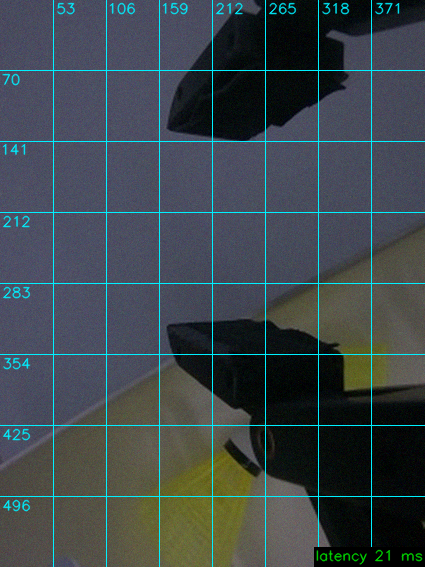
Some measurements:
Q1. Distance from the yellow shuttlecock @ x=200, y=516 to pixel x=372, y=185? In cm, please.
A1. 22

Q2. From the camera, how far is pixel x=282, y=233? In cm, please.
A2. 26

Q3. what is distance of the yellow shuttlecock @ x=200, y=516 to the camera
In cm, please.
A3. 22

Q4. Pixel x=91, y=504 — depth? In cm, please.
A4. 21

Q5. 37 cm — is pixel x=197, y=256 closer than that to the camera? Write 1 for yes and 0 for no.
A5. 1

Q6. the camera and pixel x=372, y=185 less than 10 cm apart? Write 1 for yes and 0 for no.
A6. 0

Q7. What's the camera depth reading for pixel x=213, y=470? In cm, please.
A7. 23

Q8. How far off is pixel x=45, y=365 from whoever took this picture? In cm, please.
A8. 30

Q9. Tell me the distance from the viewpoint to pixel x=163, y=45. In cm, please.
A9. 29

